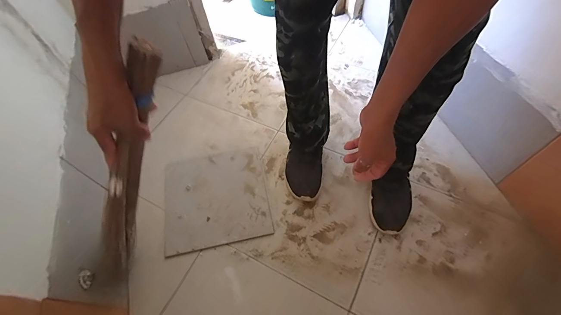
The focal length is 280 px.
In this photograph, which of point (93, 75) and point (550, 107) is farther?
point (550, 107)

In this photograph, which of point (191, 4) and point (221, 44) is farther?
point (221, 44)

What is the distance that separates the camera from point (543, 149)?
701mm

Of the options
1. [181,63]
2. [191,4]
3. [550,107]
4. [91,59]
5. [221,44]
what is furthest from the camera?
[221,44]

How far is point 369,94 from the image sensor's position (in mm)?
1115

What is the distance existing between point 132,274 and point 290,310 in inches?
17.52

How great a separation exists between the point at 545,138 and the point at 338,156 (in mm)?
522

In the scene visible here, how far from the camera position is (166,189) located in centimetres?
92.0

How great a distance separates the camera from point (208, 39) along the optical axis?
119.8 cm

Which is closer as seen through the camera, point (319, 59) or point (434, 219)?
point (319, 59)

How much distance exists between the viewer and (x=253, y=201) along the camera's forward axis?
0.878m

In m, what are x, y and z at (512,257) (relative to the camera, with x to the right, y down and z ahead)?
(0.629, 0.272, 0.764)

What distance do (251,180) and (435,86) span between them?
23.14 inches

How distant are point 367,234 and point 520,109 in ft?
1.700

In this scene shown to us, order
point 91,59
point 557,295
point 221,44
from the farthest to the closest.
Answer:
point 221,44, point 557,295, point 91,59

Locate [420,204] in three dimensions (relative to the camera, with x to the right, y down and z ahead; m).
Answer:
(0.421, 0.142, 0.848)

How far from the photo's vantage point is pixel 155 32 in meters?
1.032

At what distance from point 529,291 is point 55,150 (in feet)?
4.086

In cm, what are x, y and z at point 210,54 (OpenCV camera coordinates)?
(-31.2, -46.2, 126.4)

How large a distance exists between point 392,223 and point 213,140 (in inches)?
25.82

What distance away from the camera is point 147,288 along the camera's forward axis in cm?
76.8

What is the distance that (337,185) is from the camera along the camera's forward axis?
88.9 centimetres

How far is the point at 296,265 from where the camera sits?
2.548ft
